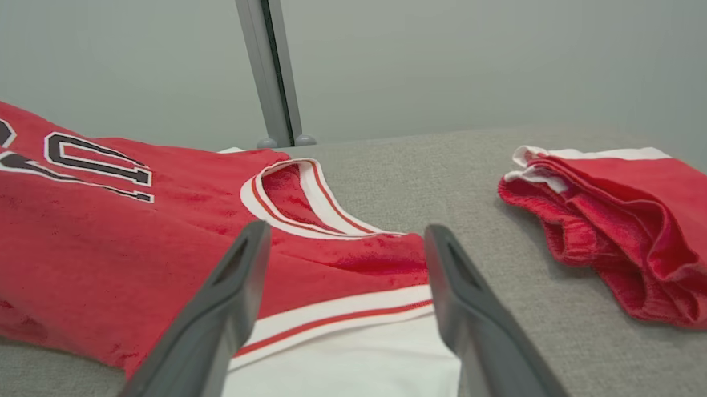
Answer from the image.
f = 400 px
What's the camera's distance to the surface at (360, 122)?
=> 69.9 cm
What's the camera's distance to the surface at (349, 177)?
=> 34.6 cm
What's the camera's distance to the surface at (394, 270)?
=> 22.6 cm
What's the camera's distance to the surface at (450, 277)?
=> 8.4 cm
